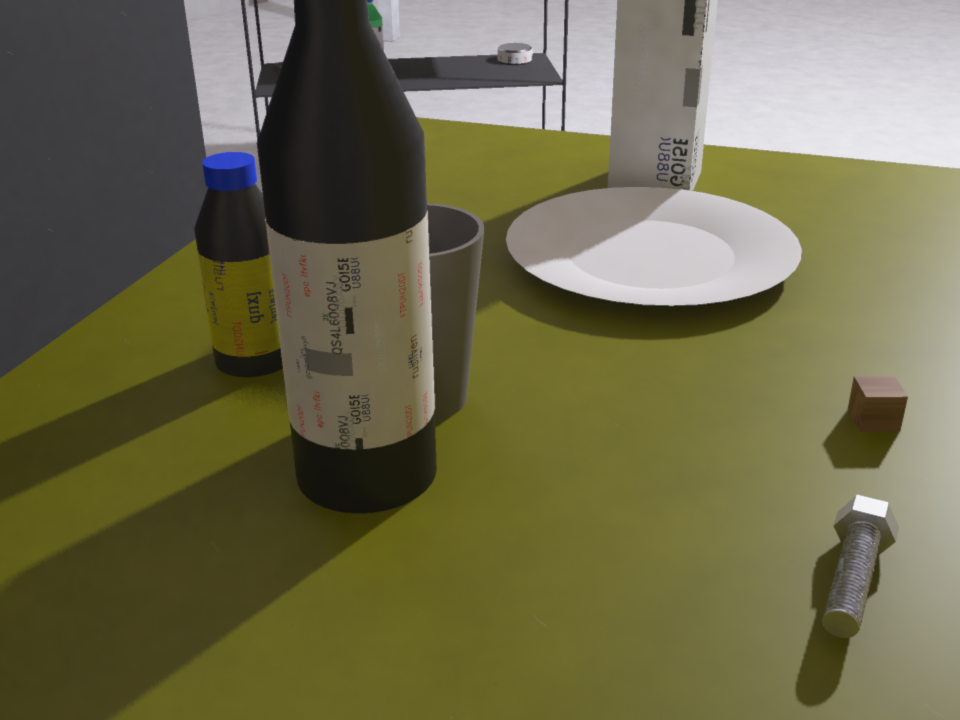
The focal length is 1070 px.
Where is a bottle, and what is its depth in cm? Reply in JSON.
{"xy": [237, 268], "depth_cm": 63.2}
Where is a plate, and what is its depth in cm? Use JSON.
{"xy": [653, 246], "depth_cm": 82.5}
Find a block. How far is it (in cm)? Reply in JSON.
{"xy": [877, 403], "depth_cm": 60.0}
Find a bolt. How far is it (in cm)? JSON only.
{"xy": [857, 561], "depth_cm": 48.4}
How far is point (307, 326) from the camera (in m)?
0.500
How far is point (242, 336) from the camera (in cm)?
65.4
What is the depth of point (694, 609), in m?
0.486
